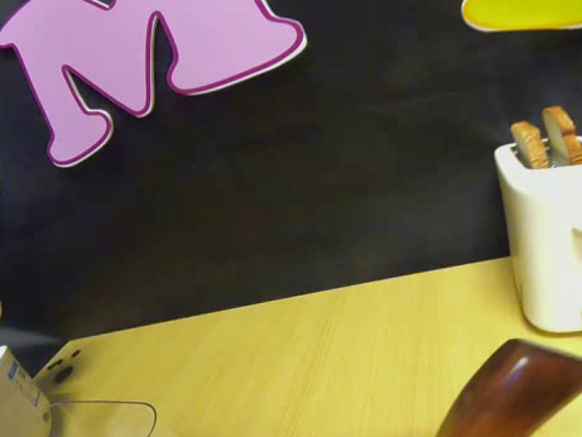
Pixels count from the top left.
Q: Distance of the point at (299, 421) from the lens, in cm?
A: The point at (299, 421) sits 31.4 cm from the camera.
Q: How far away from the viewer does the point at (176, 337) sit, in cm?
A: The distance between the lens and the point at (176, 337) is 58.6 cm.
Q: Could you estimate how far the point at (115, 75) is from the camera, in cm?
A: Measured from the camera, the point at (115, 75) is 40.3 cm away.
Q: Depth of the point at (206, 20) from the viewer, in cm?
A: The camera is separated from the point at (206, 20) by 36.1 cm.
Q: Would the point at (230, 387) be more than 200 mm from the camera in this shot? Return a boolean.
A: true
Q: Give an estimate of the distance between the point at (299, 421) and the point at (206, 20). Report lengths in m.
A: Going straight from the point at (299, 421) to the point at (206, 20) covers 0.441 m.
